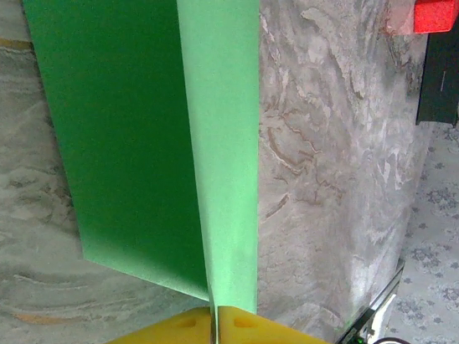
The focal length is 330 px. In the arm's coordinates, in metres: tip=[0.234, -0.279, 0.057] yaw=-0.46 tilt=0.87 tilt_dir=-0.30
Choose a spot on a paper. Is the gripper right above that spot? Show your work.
Paper: pixel (130, 151)
Spot straight below the gripper: (122, 272)
Error right in the picture ≈ -0.012 m (as if seen from straight overhead; perspective puts the point's pixel right of the landing spot)
Error up in the picture ≈ 0.050 m
Picture right, in the arm's axes = (cos(yaw), sin(yaw)) = (cos(-0.46), sin(-0.46)) = (0.896, -0.444)
Picture up, in the arm's axes = (-sin(yaw), cos(yaw)) = (0.444, 0.896)
Move = error right · picture right + error up · picture up = -0.012 · (0.896, -0.444) + 0.050 · (0.444, 0.896) = (0.011, 0.050) m
Goal = tip + move = (0.234, -0.279) + (0.011, 0.050) = (0.245, -0.229) m
Distance to move = √(0.011² + 0.050²) = 0.051 m
Lined up (within 0.02 m)? 0.051 ≥ 0.02, so no
